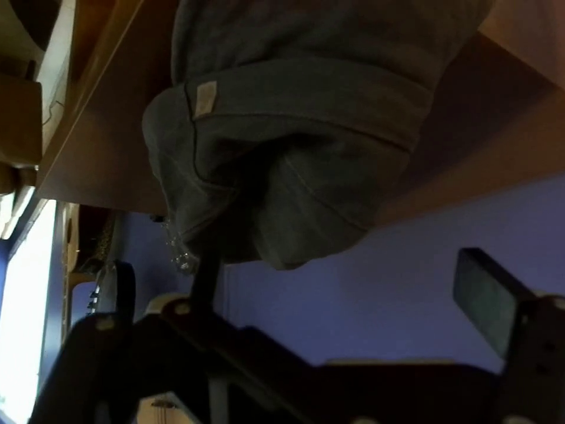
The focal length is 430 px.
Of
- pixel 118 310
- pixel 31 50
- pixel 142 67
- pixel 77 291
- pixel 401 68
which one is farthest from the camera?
pixel 31 50

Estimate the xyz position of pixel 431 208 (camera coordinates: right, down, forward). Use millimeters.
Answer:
(164, -3, 489)

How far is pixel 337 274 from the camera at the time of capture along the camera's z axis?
2.048 feet

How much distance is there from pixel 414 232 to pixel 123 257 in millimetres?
1108

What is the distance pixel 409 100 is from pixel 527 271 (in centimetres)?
31.3

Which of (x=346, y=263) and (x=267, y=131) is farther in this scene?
(x=346, y=263)

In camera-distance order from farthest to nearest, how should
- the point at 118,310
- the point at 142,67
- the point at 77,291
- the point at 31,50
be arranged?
the point at 31,50, the point at 77,291, the point at 118,310, the point at 142,67

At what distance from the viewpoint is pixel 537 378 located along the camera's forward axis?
3.29 inches

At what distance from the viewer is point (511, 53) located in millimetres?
234

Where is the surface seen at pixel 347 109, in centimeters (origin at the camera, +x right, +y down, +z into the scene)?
(2.5, -4.0, 17.0)

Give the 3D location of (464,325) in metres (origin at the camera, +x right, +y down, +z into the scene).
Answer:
(0.187, 0.117, 0.457)

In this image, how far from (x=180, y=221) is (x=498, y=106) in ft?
0.701

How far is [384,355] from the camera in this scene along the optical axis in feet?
1.755

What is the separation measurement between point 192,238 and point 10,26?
8.019 feet

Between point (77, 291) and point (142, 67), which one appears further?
point (77, 291)

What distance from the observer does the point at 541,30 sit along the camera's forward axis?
0.895 feet

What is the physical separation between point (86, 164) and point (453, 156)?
0.964 feet

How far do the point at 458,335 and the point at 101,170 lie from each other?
15.21 inches

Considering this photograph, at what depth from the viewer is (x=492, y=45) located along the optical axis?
22.5 centimetres

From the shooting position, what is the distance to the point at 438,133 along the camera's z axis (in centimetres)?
31.6

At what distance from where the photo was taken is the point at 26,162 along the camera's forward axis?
2.151 m

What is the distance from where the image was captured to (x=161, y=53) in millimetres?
217

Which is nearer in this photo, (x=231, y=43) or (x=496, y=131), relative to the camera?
(x=231, y=43)
